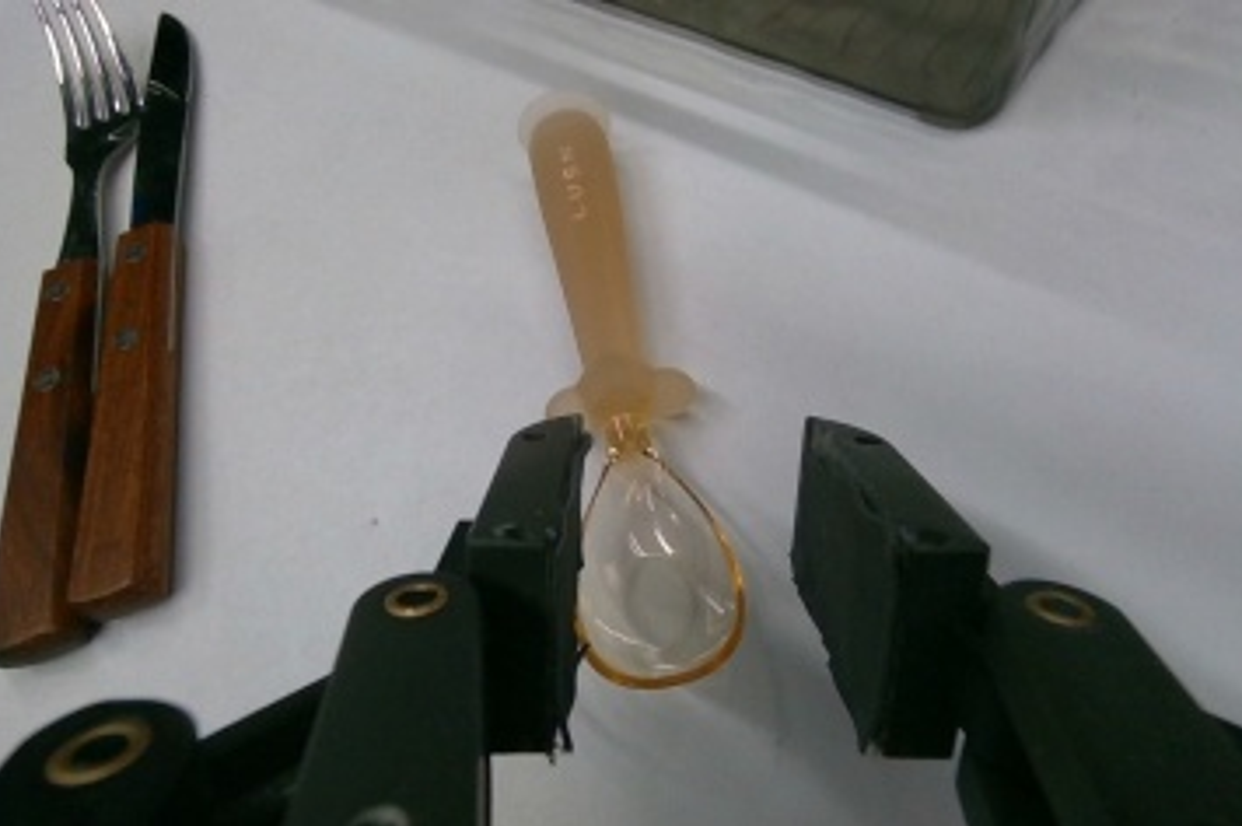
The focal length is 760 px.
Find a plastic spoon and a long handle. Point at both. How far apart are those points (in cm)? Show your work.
Plastic spoon: at (659, 579), depth ≈ 12.8 cm
Long handle: at (124, 544), depth ≈ 14.1 cm
Difference in the image plane ≈ 9.9 cm
Depth difference = 14.1 - 12.8 = 1.3 cm
Straight-line distance = √(difference in the image plane² + depth difference²) = √(9.9² + 1.3²) = 10.0 cm
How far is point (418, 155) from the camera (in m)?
0.192
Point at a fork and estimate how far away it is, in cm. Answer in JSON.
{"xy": [36, 628], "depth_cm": 13.6}
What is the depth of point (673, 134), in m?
0.179
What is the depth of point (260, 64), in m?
0.224
